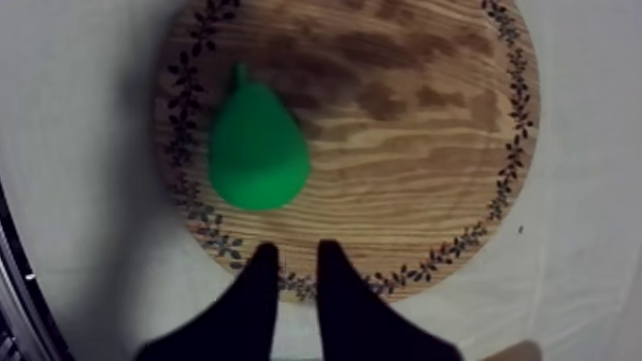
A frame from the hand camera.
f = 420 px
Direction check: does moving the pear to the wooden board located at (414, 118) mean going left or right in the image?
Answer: right
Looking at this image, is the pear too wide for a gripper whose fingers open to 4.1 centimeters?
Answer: Yes.
